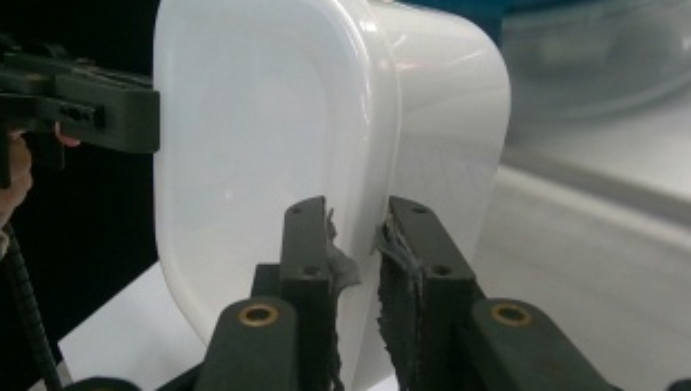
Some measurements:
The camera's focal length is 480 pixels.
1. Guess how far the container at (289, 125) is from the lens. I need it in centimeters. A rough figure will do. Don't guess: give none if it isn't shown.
Somewhere near 13 centimetres.
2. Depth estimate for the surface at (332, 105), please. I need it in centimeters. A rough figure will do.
The surface at (332, 105) sits about 11 centimetres away.
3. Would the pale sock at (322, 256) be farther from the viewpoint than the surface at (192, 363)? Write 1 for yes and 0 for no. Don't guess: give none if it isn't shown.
none
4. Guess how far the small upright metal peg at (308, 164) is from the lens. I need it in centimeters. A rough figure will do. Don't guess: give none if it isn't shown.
none
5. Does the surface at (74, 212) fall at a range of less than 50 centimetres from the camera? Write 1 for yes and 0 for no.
0
